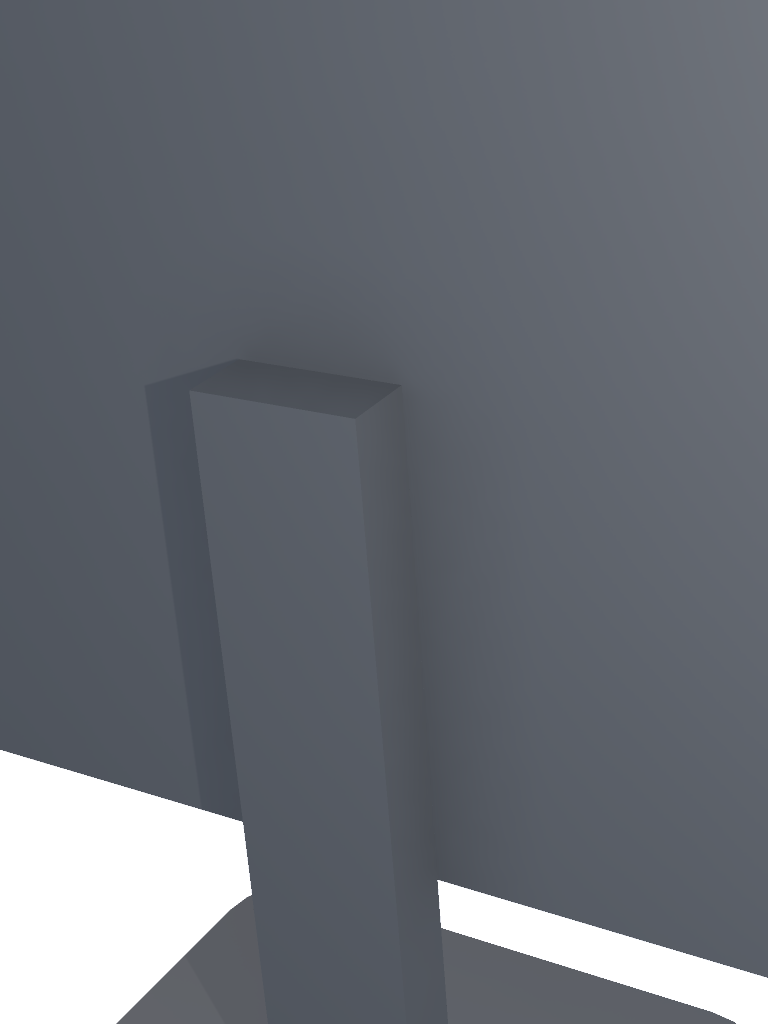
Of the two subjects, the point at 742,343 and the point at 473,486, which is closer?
the point at 742,343

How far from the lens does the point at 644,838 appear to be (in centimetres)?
57.3

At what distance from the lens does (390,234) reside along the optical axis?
0.530 meters

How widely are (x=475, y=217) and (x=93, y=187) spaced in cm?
12.7

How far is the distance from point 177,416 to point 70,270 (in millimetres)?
55

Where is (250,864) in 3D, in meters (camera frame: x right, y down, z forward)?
(-0.043, 0.112, 0.626)

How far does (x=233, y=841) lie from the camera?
2.747 feet

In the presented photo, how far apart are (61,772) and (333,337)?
1.319 feet

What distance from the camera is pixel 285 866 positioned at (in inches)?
24.34

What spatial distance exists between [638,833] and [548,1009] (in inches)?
6.50

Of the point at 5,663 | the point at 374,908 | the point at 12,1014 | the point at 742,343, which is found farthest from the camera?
the point at 12,1014

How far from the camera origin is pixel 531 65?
487 millimetres

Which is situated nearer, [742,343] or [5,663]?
[742,343]

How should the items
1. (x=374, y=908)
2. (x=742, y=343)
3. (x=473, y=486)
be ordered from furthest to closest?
(x=374, y=908) → (x=473, y=486) → (x=742, y=343)

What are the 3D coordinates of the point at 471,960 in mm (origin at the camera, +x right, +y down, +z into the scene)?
(33, 169, 740)

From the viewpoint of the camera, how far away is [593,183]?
19.36 inches

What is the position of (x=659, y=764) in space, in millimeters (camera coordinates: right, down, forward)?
(78, 72, 558)

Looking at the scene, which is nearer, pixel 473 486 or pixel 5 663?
pixel 473 486

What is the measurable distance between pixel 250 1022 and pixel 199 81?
1.157 feet

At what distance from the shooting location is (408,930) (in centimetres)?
61.0

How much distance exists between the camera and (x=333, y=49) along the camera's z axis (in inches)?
20.26

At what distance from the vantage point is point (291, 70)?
0.524m

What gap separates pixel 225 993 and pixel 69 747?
118 mm
